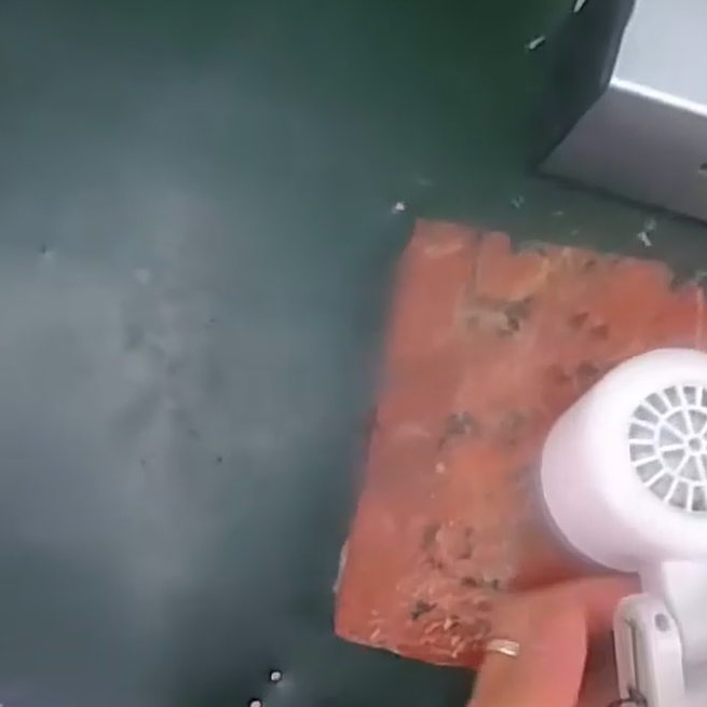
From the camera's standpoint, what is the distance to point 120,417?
301 millimetres

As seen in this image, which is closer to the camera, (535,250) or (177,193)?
(535,250)

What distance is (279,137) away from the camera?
316 millimetres

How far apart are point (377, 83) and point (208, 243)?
0.300ft

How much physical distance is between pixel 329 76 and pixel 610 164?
0.113m

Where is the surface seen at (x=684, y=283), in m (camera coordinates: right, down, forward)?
(0.113, -0.022, 0.271)

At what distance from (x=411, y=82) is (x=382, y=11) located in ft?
0.095

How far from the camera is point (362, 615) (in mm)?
253

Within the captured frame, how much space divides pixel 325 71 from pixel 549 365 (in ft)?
0.479

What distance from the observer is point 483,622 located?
255 mm

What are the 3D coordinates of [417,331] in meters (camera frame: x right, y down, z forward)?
(0.022, -0.006, 0.267)

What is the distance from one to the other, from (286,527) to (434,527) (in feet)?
0.208

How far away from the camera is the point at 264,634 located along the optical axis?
0.945ft

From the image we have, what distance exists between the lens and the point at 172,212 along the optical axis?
0.307 m

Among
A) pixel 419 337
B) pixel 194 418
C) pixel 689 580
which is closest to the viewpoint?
pixel 689 580

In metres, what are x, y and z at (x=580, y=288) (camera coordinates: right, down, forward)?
(0.077, -0.020, 0.270)

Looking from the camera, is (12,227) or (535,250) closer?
(535,250)

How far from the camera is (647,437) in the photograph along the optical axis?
207 millimetres

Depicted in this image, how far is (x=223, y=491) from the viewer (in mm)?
296

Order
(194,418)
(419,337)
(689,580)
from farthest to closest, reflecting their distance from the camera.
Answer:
(194,418), (419,337), (689,580)

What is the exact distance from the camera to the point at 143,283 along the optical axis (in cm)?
30.2

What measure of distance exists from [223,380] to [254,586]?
0.256ft

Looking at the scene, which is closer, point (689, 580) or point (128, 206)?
point (689, 580)
